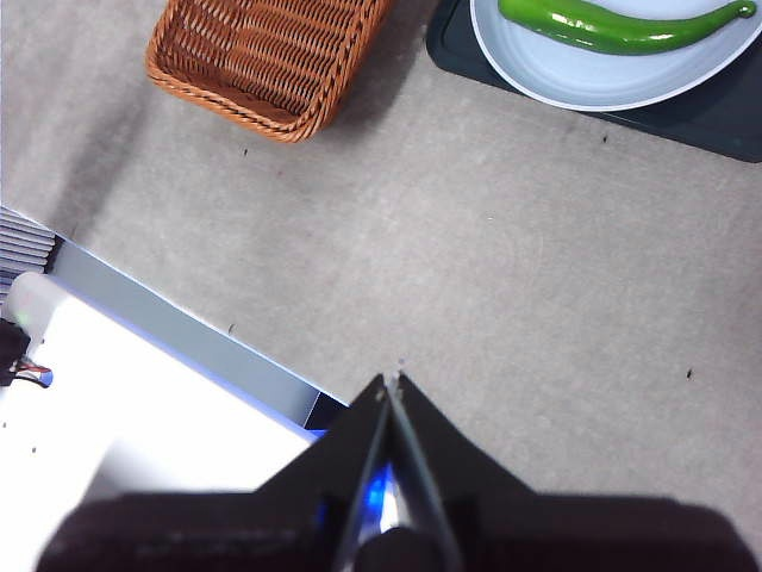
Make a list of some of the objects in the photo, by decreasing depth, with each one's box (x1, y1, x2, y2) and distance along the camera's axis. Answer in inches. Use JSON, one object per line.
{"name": "brown wicker basket", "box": [146, 0, 393, 142], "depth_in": 18.5}
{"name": "white plate", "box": [470, 0, 762, 112], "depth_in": 15.4}
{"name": "green chili pepper", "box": [498, 0, 756, 55], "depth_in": 14.3}
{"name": "black tray", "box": [426, 0, 762, 162], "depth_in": 13.8}

